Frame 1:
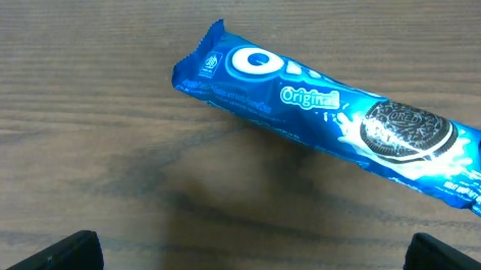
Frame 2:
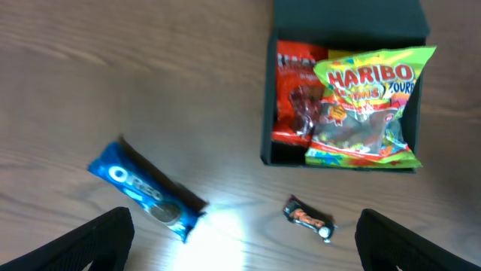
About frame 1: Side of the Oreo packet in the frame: right.
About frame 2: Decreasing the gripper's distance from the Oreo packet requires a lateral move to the left.
